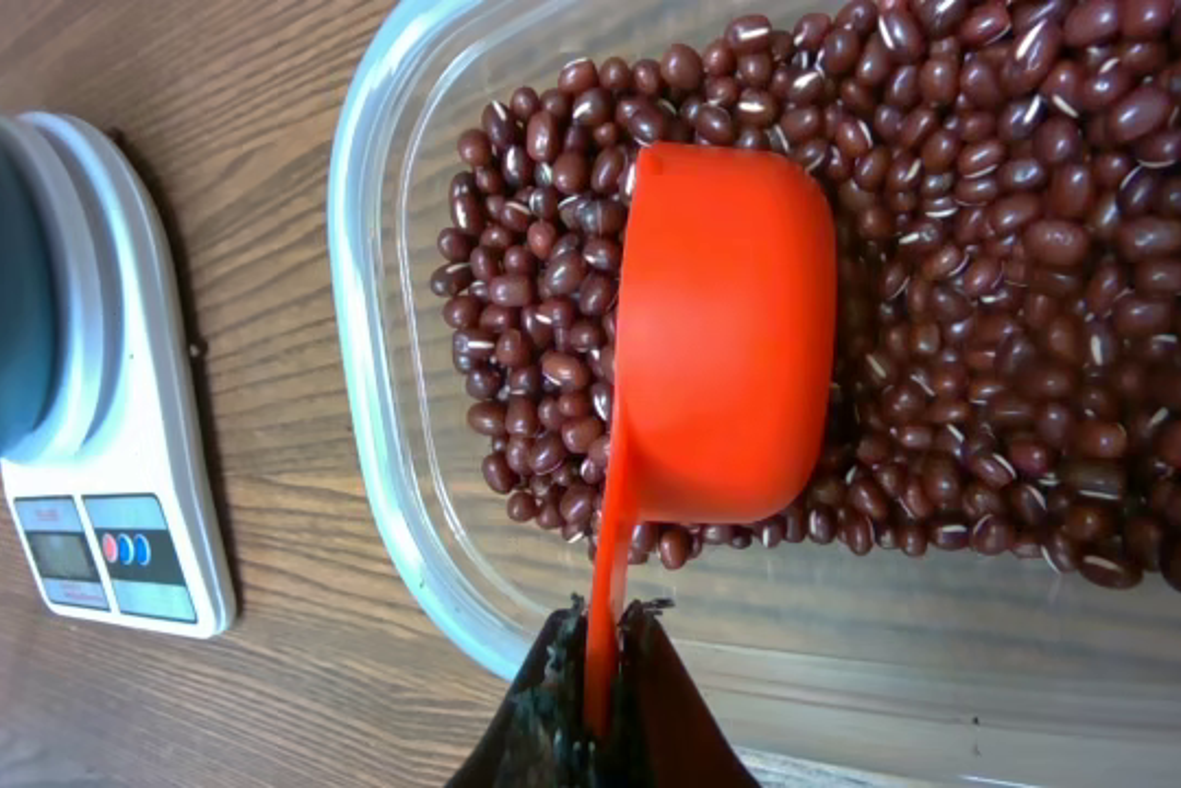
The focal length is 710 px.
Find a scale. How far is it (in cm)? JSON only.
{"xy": [110, 502], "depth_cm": 29.2}
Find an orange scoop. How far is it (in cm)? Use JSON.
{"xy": [727, 292], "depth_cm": 9.3}
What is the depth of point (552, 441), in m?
0.134
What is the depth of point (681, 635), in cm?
18.3
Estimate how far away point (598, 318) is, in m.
0.130
